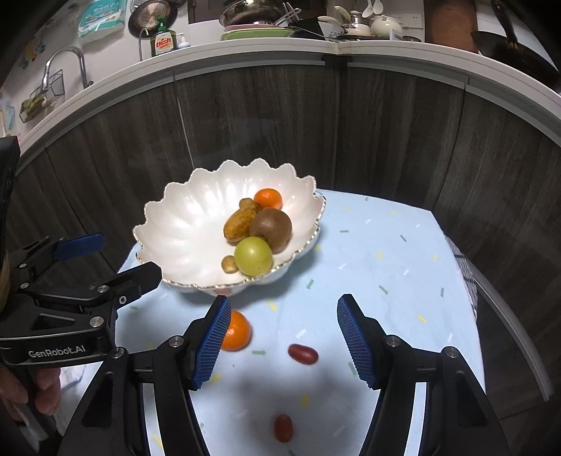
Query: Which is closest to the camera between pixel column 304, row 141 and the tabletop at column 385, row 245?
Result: That's the tabletop at column 385, row 245.
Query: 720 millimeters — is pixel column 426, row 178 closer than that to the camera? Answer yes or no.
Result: Yes
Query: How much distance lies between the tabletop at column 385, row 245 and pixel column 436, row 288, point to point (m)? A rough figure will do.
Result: Around 0.11 meters, point to point.
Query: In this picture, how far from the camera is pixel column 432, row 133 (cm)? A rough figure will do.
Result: It's about 31 centimeters away.
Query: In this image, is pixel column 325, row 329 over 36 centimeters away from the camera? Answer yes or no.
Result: No
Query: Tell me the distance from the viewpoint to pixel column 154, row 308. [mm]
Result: I'd estimate 250 millimeters.
